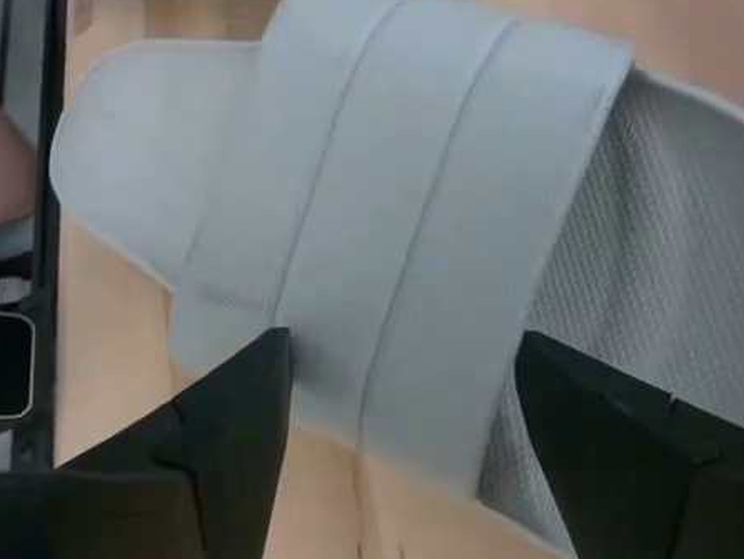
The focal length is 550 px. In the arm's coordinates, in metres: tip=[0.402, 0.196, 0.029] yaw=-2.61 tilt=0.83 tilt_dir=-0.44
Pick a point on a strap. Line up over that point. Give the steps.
Strap: at (386, 382)
Spot straight below the gripper: (417, 352)
Error right in the picture ≈ 0.001 m
Error up in the picture ≈ -0.006 m
Picture right, in the arm's axes = (cos(yaw), sin(yaw)) = (cos(-2.61), sin(-2.61)) = (-0.862, -0.507)
Picture up, in the arm's axes = (-sin(yaw), cos(yaw)) = (0.507, -0.862)
Move = error right × picture right + error up × picture up = 0.001 × (-0.862, -0.507) + (-0.006) × (0.507, -0.862) = (-0.004, 0.005) m
Goal = tip + move = (0.402, 0.196) + (-0.004, 0.005) = (0.398, 0.201) m
Distance to move = √((-0.004)² + 0.005²) = 0.006 m
Lined up to begin with (within 0.02 m)? 0.006 < 0.02, so yes
